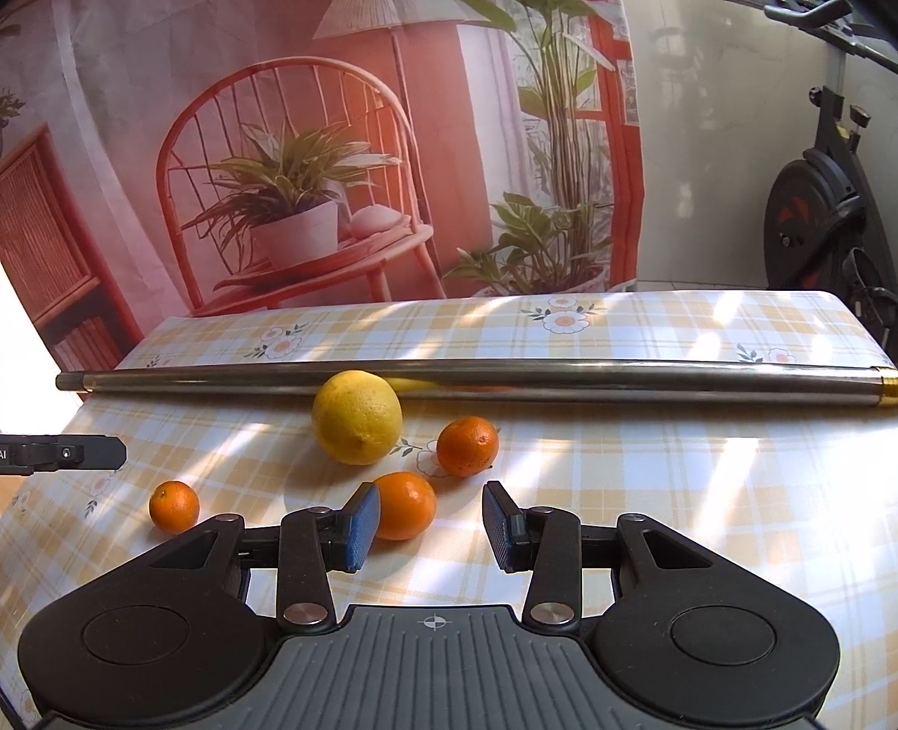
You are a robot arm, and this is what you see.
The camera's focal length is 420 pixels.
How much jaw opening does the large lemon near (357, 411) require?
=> Approximately 0.054m.
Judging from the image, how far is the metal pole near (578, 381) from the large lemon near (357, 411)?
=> Approximately 0.133m.
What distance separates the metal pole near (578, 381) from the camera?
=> Approximately 0.246m.
